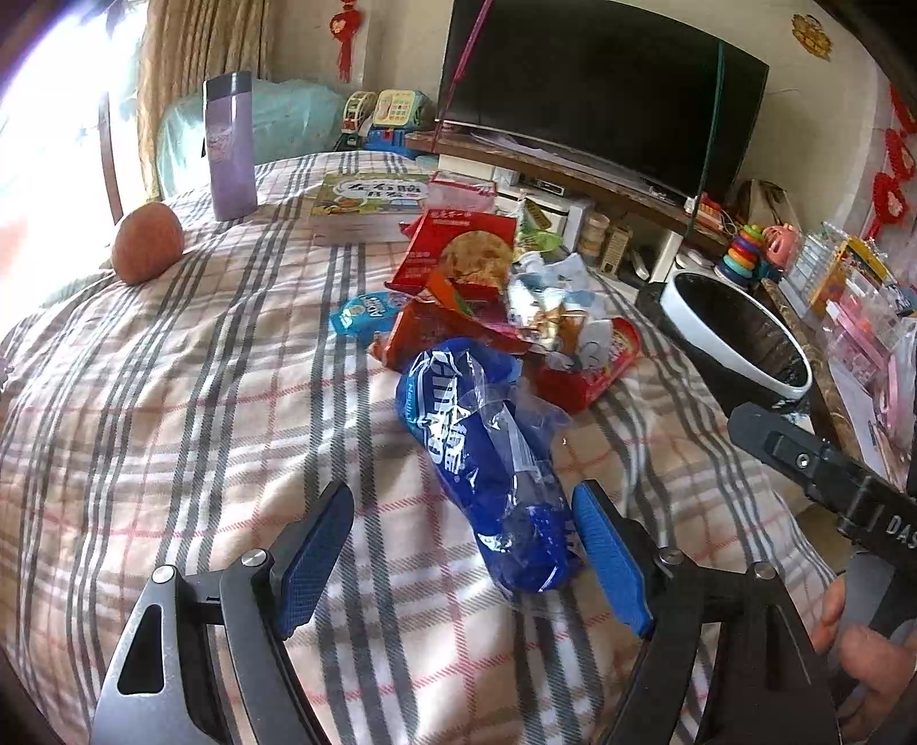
Find a red candy pack. Give the pixel, then the depth in millimetres. Answer 'absent' if you can't see it.
Answer: (x=605, y=373), 192 millimetres
Find the plaid blanket. Give the pixel, then the depth in millimetres. Answer 'absent' if you can't see it.
Answer: (x=172, y=430), 145 millimetres
Where in the image can you see a purple flask? Answer 'absent' if you can't see it.
Answer: (x=230, y=144)
